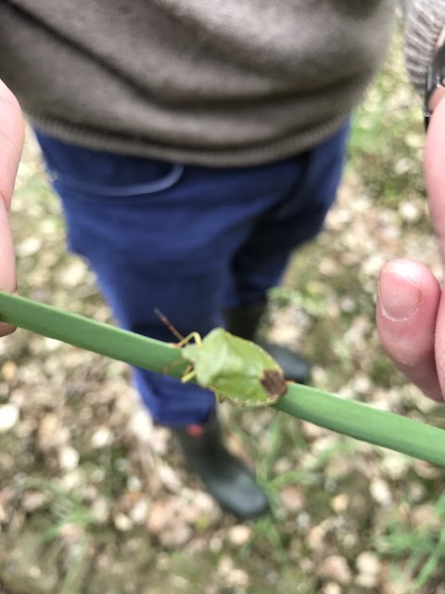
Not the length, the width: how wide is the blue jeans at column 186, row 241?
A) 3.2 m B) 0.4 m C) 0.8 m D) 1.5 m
B) 0.4 m
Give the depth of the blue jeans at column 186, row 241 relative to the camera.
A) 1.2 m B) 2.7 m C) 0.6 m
A) 1.2 m
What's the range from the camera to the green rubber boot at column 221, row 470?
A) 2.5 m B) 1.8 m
B) 1.8 m
